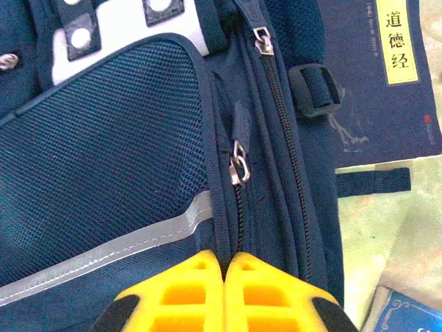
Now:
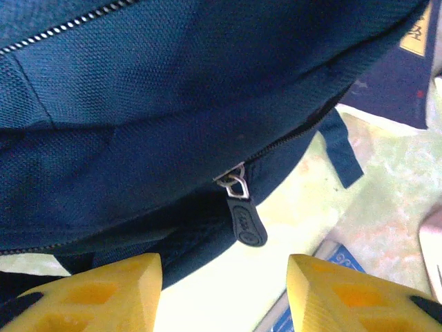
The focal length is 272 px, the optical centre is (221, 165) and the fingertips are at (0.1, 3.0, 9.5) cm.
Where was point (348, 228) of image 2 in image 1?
[399, 267]
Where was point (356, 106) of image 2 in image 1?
[364, 163]
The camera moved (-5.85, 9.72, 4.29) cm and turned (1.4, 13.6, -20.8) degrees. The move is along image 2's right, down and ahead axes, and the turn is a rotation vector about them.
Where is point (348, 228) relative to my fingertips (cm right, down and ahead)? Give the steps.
Same point in image 1: (399, 267)
Lens distortion: small
Without the rotation = (399, 267) rotated by (-1.4, -13.6, 20.8) degrees = (278, 305)
Disparity in y = 305 - 228 = 77 px
Pixels from centre = 305 - 165 = 140 px
Depth = (focal length · move down - pixels from centre · move ahead) / disparity = (272 · 9.72 - 140 · 4.29) / 77 = (2643.84 - 600.6) / 77 = 2043.24 / 77 = 26.5 cm
Right of the camera = (x - centre x) · depth / focal length = (348 - 221) · 26.5 / 272 = 12.4 cm
Down from the camera = (y - centre y) · depth / focal length = (228 - 165) · 26.5 / 272 = 6.1 cm
From the fingertips = (right, down, depth) - fingertips = (12.4, 6.1, 26.5) - (0.1, 3.0, 9.5) = (12.3, 3.1, 17.0) cm
If I closed now, would that point be between the fingertips? no
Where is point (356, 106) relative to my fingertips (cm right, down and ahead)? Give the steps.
Same point in image 1: (364, 163)
Lens distortion: small
Without the rotation = (364, 163) rotated by (-1.4, -13.6, 20.8) degrees = (282, 205)
Disparity in y = 205 - 106 = 99 px
Pixels from centre = 205 - 165 = 40 px
Depth = (focal length · move down - pixels from centre · move ahead) / disparity = (272 · 9.72 - 40 · 4.29) / 99 = (2643.84 - 171.6) / 99 = 2472.24 / 99 = 25.0 cm
Right of the camera = (x - centre x) · depth / focal length = (356 - 221) · 25.0 / 272 = 12.4 cm
Down from the camera = (y - centre y) · depth / focal length = (106 - 165) · 25.0 / 272 = -5.4 cm
From the fingertips = (right, down, depth) - fingertips = (12.4, -5.4, 25.0) - (0.1, 3.0, 9.5) = (12.3, -8.4, 15.5) cm
If I closed now, would that point be between the fingertips? no
